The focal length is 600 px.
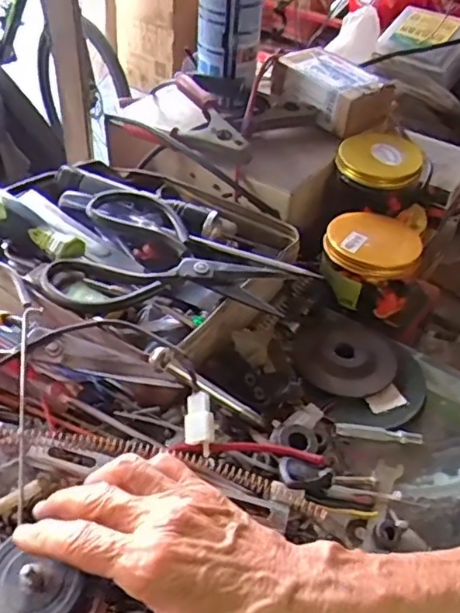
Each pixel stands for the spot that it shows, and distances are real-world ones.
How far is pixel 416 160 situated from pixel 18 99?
1.949m

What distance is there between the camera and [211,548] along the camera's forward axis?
29.3cm

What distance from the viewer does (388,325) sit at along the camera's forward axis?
537 mm

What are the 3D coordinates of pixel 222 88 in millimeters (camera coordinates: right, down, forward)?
(-8, -235, 642)

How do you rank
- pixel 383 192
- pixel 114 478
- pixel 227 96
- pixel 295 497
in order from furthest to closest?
pixel 227 96 > pixel 383 192 > pixel 295 497 > pixel 114 478

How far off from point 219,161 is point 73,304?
225 millimetres

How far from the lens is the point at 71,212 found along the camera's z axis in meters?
0.519

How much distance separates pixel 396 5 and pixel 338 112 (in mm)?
683

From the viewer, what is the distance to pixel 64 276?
0.457m

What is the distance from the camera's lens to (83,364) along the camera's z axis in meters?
0.408

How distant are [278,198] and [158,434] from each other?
0.262 metres

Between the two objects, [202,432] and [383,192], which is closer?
[202,432]

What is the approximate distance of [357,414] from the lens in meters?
0.442

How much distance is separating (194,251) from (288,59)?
312 mm

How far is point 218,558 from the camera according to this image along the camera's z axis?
0.290 metres

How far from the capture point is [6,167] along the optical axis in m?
2.181

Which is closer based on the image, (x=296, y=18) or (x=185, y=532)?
(x=185, y=532)

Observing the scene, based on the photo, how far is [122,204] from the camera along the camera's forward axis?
0.517m

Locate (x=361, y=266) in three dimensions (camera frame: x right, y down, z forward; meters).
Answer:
(0.112, -0.034, 0.505)

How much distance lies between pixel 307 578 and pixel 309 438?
0.127 metres

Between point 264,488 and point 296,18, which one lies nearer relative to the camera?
point 264,488

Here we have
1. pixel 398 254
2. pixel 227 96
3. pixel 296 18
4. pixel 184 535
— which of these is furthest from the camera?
pixel 296 18

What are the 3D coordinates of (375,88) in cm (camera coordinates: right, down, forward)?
(15.3, -23.0, 62.3)
